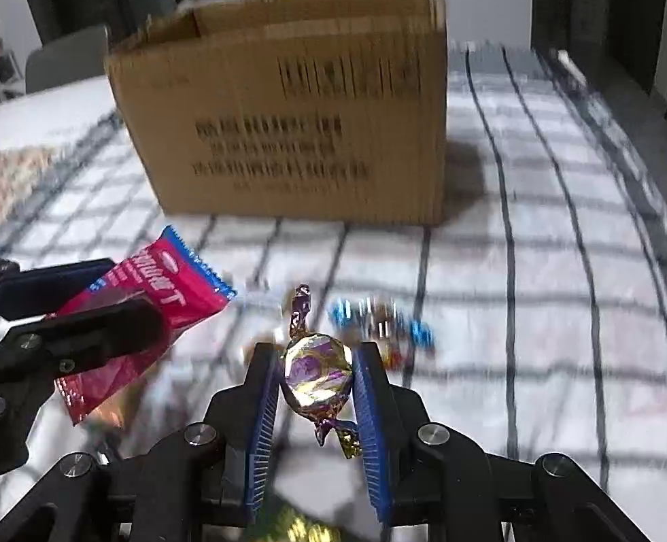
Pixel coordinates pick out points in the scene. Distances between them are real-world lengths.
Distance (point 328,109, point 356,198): 2.8 inches
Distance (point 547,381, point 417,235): 5.5 inches
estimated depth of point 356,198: 11.4 inches
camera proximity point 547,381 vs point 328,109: point 547,381
